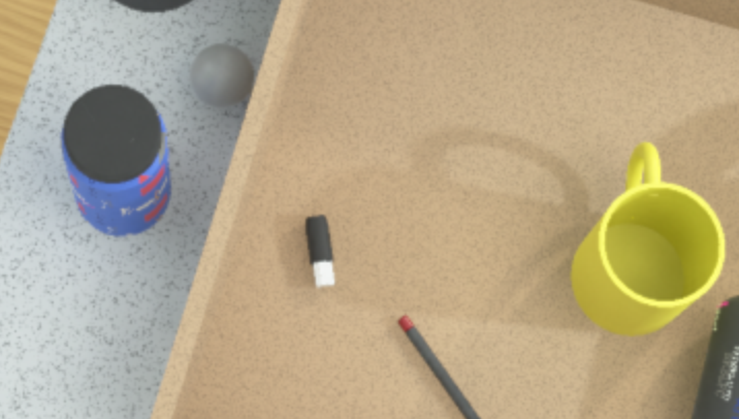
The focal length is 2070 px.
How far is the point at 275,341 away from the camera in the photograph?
1.334 m

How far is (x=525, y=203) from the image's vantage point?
136.6 cm

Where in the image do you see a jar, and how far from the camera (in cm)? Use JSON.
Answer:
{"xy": [116, 159], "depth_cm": 120.2}

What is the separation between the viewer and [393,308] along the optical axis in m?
1.344

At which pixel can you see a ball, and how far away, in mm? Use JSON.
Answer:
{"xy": [221, 75], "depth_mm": 1331}

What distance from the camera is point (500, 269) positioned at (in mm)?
1355

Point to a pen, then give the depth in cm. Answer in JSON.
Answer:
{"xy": [442, 374], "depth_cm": 132.8}

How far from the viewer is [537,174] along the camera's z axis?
1371 millimetres

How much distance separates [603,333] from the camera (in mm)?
1350
